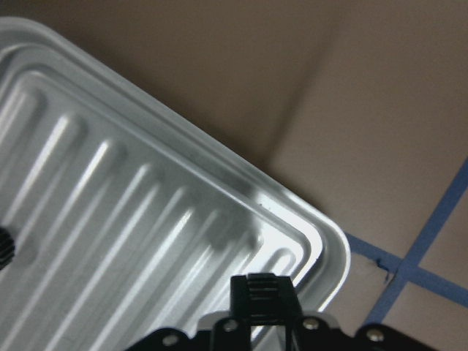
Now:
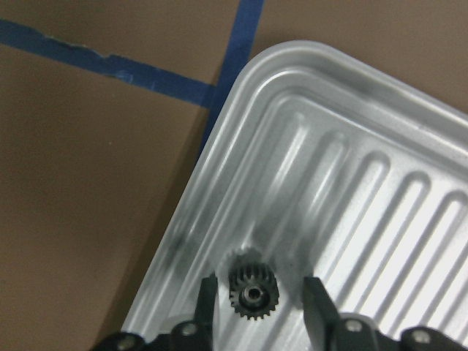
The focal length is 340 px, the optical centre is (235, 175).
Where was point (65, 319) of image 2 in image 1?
out of view
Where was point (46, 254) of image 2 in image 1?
out of view
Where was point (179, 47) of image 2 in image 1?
out of view
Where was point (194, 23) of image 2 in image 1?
out of view
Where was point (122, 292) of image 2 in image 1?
out of view
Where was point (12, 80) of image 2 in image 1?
out of view
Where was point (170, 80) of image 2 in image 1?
out of view
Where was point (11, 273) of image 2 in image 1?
out of view
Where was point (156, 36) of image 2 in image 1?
out of view
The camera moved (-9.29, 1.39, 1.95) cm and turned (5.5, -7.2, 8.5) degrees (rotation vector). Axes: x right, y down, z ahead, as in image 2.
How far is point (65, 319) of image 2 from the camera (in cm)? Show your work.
Match in image 1: out of view, so can't triangulate
Estimated depth ≈ 16.2 cm
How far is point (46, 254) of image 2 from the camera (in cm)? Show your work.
Match in image 1: out of view, so can't triangulate
Estimated depth ≈ 15.7 cm
